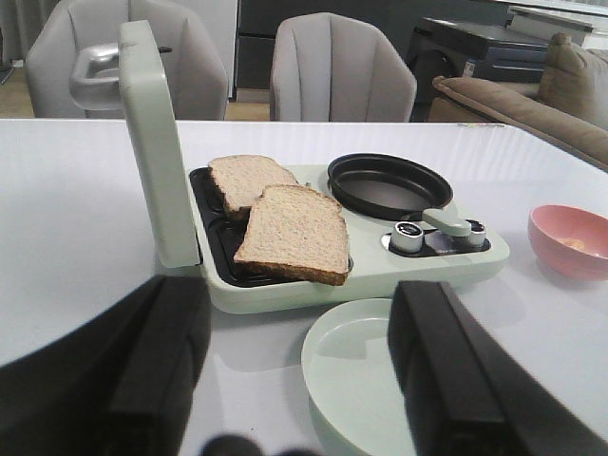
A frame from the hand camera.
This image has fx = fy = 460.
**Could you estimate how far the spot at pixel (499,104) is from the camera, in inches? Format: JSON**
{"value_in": 67.3}

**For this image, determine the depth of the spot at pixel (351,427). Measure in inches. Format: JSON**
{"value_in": 14.5}

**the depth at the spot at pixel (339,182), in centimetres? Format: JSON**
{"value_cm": 63.2}

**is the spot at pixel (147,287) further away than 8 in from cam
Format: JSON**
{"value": false}

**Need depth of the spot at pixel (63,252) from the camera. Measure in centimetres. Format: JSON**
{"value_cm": 52.1}

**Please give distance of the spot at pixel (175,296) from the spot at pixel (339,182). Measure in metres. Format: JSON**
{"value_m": 0.536}

